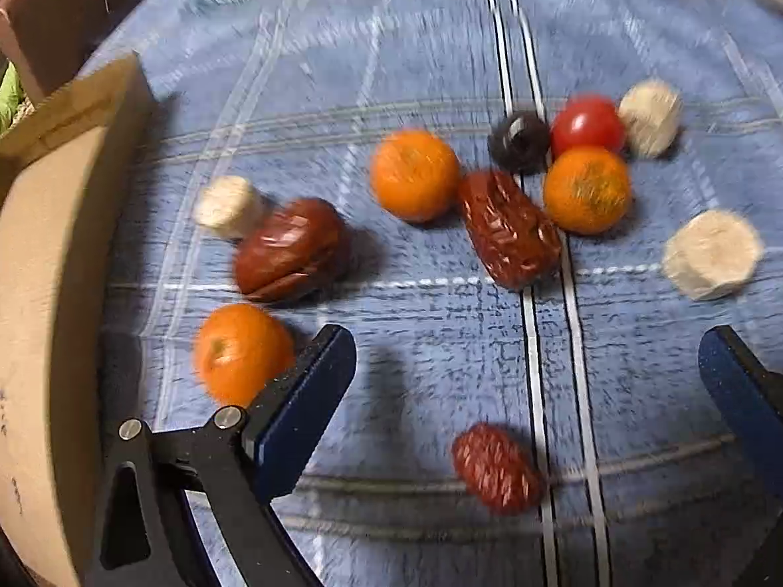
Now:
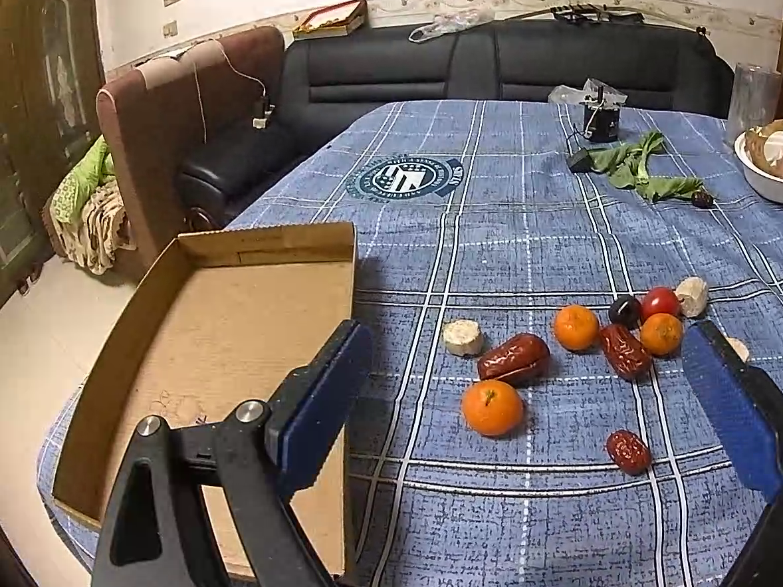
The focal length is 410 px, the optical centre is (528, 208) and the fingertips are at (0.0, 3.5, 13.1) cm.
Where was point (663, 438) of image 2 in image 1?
[578, 427]
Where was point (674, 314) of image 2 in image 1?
[615, 151]
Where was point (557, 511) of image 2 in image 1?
[366, 569]
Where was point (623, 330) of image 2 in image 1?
[504, 183]
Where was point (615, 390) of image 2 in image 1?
[486, 313]
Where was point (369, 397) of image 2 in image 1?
[113, 331]
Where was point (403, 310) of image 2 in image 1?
[179, 169]
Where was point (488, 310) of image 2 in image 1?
[287, 150]
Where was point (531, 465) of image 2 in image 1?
[316, 476]
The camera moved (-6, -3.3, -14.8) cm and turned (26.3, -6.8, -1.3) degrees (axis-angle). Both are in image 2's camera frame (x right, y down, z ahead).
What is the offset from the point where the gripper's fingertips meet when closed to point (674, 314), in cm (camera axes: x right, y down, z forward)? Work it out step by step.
In image 1: (615, 151)
Lens distortion: too large to triangulate
Depth by eye ≈ 30.0 cm
Right of the camera ≈ 11.5 cm
Down from the camera ≈ 8.3 cm
From the fingertips = (right, down, depth) - fingertips = (11.5, 8.3, 30.0) - (0.0, 3.5, 13.1) = (11.5, 4.8, 16.9) cm
Between the fingers? no
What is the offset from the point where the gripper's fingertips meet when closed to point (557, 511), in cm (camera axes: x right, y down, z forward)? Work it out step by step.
In image 1: (366, 569)
Lens distortion: too large to triangulate
Depth by eye ≈ 17.7 cm
Right of the camera ≈ 1.6 cm
Down from the camera ≈ 16.4 cm
From the fingertips = (right, down, depth) - fingertips = (1.6, 16.4, 17.7) - (0.0, 3.5, 13.1) = (1.6, 12.9, 4.6) cm
Between the fingers? no
